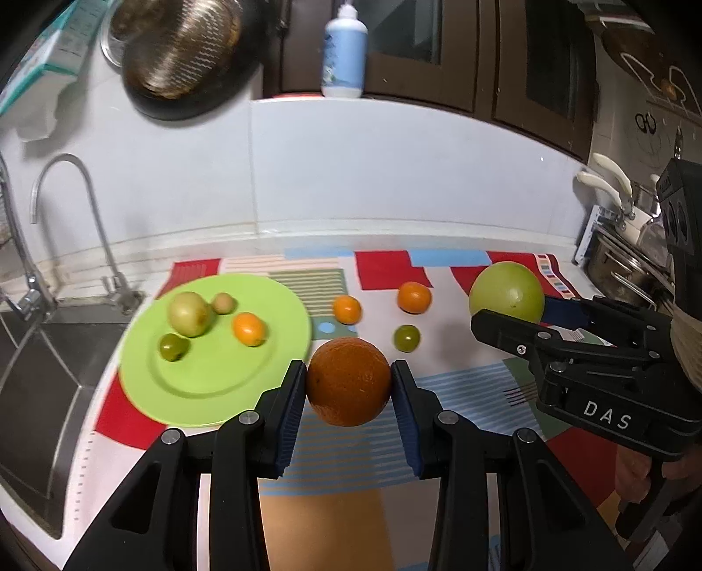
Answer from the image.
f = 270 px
[request] Report the depth value at point (502, 191). (Unit: millimeters) Reply in plain English.
[reply] The z-distance from the camera to point (502, 191) is 401 millimeters.
[request] Report the depth value at point (327, 445). (Unit: millimeters) Reply in plain English.
[reply] The z-distance from the camera to point (327, 445) is 190 millimeters.
[request] Report the depth value at point (503, 206). (Unit: millimeters) Reply in plain English.
[reply] The z-distance from the camera to point (503, 206) is 420 millimeters.
[request] Report the depth value at point (347, 201). (Unit: millimeters) Reply in plain English.
[reply] The z-distance from the camera to point (347, 201) is 389 millimeters.
[request] Report the depth value at point (401, 132). (Unit: millimeters) Reply in plain English.
[reply] The z-distance from the camera to point (401, 132) is 330 millimeters.
[request] Report the depth value at point (295, 86). (Unit: millimeters) Reply in plain English.
[reply] The z-distance from the camera to point (295, 86) is 319 millimeters.
[request] what's the real distance point (502, 191) to point (295, 86)
(Unit: millimeters) Reply in plain English.
[reply] The distance of point (502, 191) from point (295, 86) is about 395 millimeters.
[request] Looking at this photo, what's the depth of point (460, 322), in millimeters? Reply in plain English.
[reply] Point (460, 322) appears at a camera distance of 317 millimeters.
